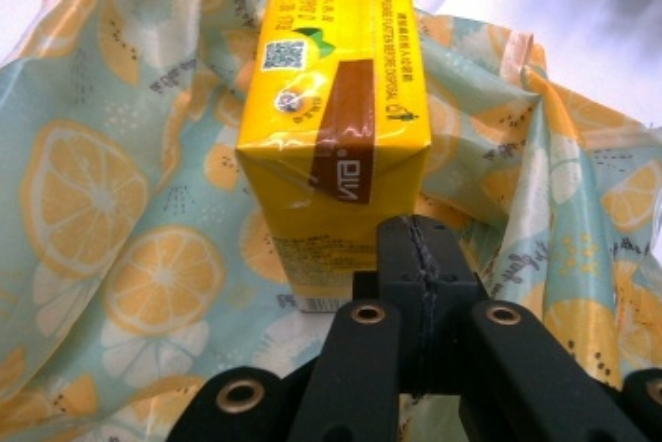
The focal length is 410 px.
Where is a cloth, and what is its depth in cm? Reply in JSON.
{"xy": [137, 303], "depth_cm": 16.9}
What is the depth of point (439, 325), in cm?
7.8
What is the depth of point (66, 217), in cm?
11.1
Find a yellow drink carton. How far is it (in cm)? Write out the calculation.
Position in the image: (334, 140)
Edges: (237, 155), (426, 155)
Apparent size = 426 - 237 = 189 px
True size: about 3.8 cm
Distance = focal length * true size / apparent size = 410 * 3.8 / 189 = 8.2 cm
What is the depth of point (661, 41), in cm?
27.1
